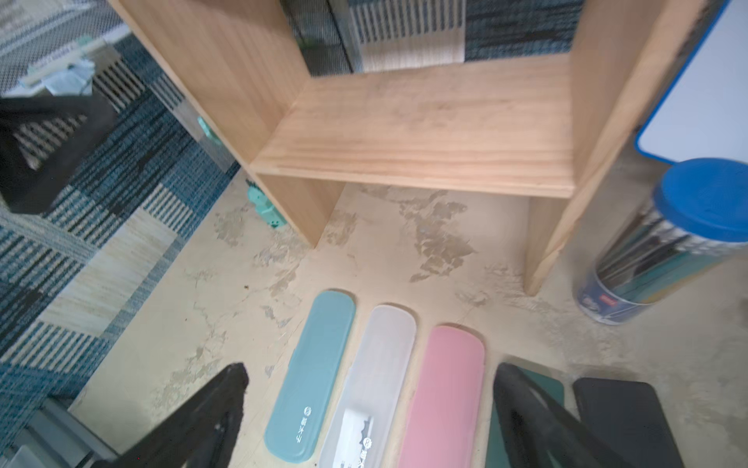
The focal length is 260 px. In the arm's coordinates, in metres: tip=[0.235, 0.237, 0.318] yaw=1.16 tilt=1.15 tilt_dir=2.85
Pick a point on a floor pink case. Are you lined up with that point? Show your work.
Floor pink case: pixel (442, 418)
Spot straight below the gripper: (433, 435)
Offset right in the image: about 0.015 m
Offset up in the image: about 0.016 m
Image right, in the arm's axes = (cos(yaw), sin(yaw)) = (cos(1.16), sin(1.16)) = (0.399, 0.917)
Image up, in the arm's axes = (-sin(yaw), cos(yaw)) = (-0.917, 0.399)
Move = offset right * image right + offset up * image up = 0.015 * (0.399, 0.917) + 0.016 * (-0.917, 0.399) = (-0.009, 0.020) m
New position = tip + move = (0.235, 0.237) + (-0.009, 0.020) = (0.226, 0.257) m
Distance to move = sqrt((-0.009)^2 + 0.020^2) = 0.022 m
Lined up (within 0.02 m)? 0.022 >= 0.02, so no
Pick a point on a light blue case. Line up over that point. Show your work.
Light blue case: pixel (292, 431)
Spot straight below the gripper: (433, 435)
Offset right in the image: about -0.194 m
Offset up in the image: about 0.004 m
Image right, in the arm's axes = (cos(yaw), sin(yaw)) = (cos(1.16), sin(1.16)) = (0.399, 0.917)
Image up, in the arm's axes = (-sin(yaw), cos(yaw)) = (-0.917, 0.399)
Move = offset right * image right + offset up * image up = -0.194 * (0.399, 0.917) + 0.004 * (-0.917, 0.399) = (-0.081, -0.176) m
New position = tip + move = (0.235, 0.237) + (-0.081, -0.176) = (0.154, 0.061) m
Distance to move = sqrt((-0.081)^2 + (-0.176)^2) = 0.194 m
Lined up to begin with (within 0.02 m)? 0.194 >= 0.02, so no
